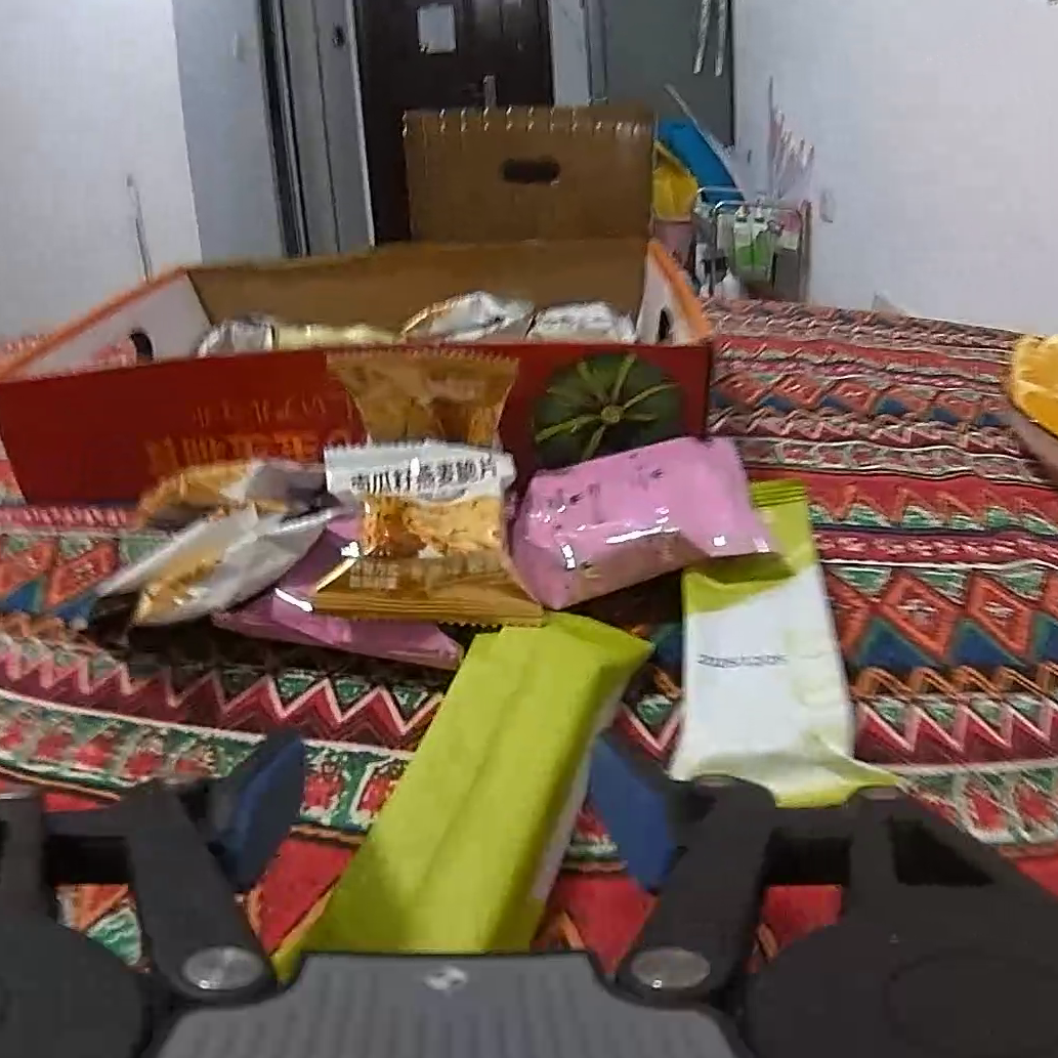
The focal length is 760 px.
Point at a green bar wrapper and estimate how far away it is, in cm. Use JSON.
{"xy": [456, 868], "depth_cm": 14.6}
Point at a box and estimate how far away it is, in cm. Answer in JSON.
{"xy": [91, 424], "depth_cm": 31.2}
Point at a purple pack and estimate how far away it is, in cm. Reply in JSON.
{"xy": [615, 521], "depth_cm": 23.1}
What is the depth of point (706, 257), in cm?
193.0
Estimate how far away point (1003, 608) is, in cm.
22.6
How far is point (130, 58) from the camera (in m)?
2.150
